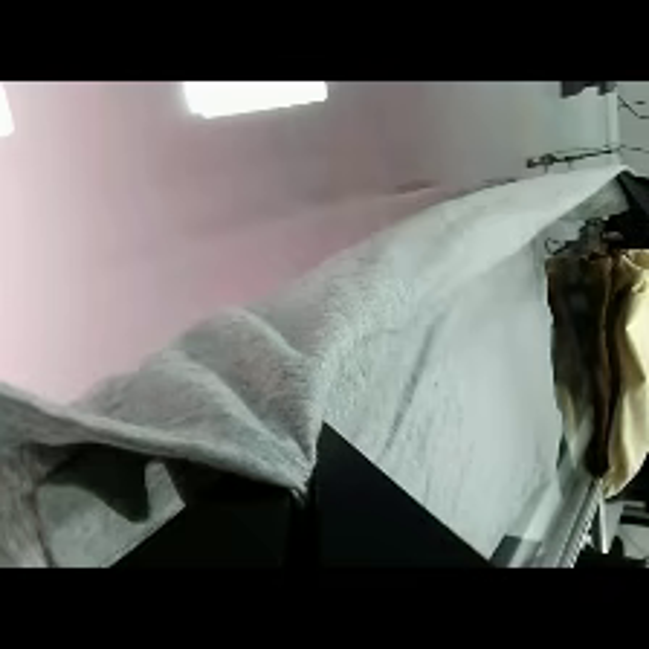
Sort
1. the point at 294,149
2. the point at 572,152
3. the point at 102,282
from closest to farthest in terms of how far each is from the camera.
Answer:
the point at 102,282, the point at 294,149, the point at 572,152

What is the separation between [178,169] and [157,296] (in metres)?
0.06

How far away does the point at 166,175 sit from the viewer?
0.31 meters

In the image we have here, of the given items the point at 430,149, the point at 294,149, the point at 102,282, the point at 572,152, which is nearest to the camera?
the point at 102,282

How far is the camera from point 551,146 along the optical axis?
798 millimetres

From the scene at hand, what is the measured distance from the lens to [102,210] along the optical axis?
283mm

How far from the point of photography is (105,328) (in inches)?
11.25

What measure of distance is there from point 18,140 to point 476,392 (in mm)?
436

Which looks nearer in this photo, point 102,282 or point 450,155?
point 102,282

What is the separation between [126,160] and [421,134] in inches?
11.55

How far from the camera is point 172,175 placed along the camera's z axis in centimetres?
31.4

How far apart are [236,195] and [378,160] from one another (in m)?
0.15

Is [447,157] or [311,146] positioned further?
[447,157]

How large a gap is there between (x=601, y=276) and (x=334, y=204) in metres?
0.59

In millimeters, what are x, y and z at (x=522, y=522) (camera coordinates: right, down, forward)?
(223, 189, 703)

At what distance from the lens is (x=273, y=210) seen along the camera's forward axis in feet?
1.24

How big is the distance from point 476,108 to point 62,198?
446 mm

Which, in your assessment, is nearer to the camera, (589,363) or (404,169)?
(404,169)

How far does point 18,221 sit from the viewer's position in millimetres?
252

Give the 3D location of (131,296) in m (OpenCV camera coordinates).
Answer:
(-0.073, -0.017, 0.297)

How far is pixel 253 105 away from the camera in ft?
1.18

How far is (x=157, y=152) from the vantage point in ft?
1.00

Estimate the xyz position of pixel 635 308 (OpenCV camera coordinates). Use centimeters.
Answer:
(43.2, -3.5, 90.3)
